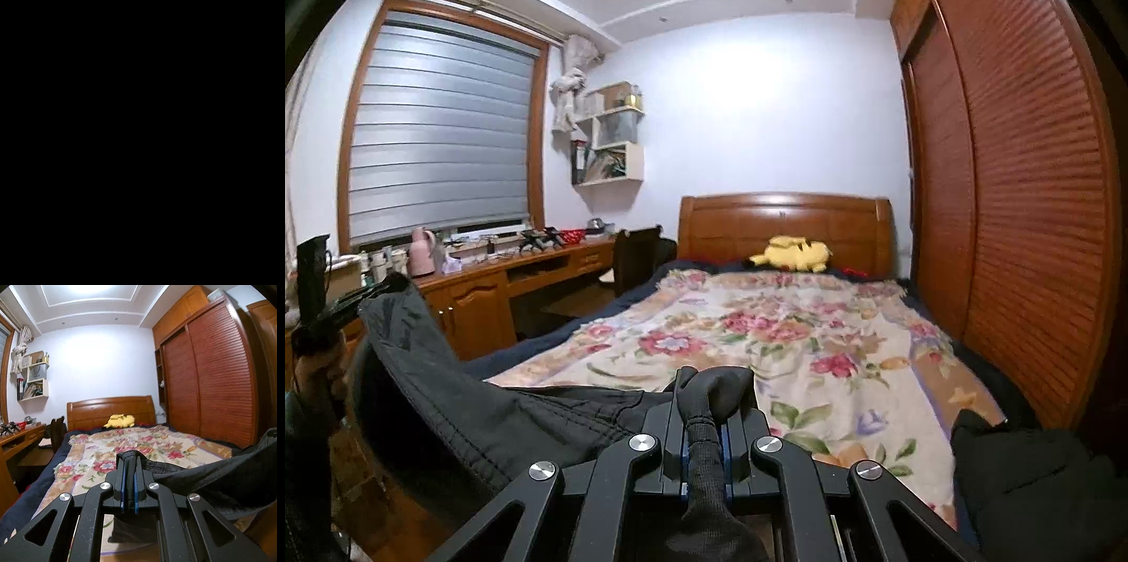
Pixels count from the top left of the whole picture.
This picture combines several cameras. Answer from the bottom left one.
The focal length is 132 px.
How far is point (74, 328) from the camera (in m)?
1.728
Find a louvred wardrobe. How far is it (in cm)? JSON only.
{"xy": [218, 381], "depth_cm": 91.9}
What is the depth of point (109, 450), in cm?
115.5
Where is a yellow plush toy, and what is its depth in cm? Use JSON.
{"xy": [121, 420], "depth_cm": 186.0}
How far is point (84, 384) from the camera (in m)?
1.941
